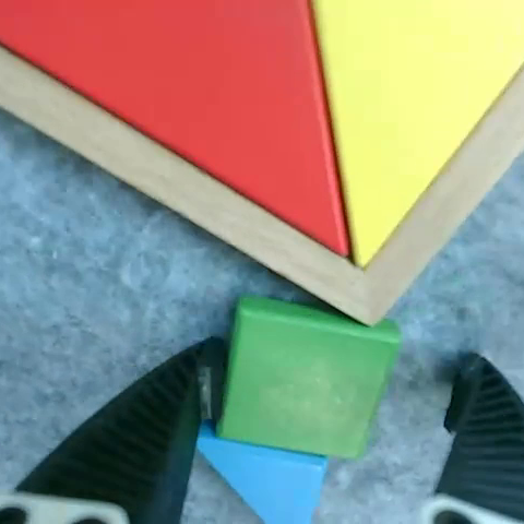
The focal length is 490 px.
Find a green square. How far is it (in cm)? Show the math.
Position in the image: (308, 376)
Edges: (229, 366), (383, 393)
Span in pixels = √((383 - 229)² + (393 - 366)²) = 156 px
Actual span ≈ 3.4 cm
Distance from the camera = focal length · actual span / span in pixels = 490 · 3.4 / 156 = 10.7 cm
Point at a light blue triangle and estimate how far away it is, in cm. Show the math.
Position in the image: (278, 480)
Edges: (212, 466), (319, 497)
Span in pixels = √((319 - 212)² + (497 - 466)²) = 111 px
Actual span ≈ 2.7 cm
Distance from the camera = focal length · actual span / span in pixels = 490 · 2.7 / 111 = 11.9 cm
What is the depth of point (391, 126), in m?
0.087
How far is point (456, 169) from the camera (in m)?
0.091
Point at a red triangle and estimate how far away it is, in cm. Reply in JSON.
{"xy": [217, 79], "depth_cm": 8.6}
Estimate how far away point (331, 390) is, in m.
0.108
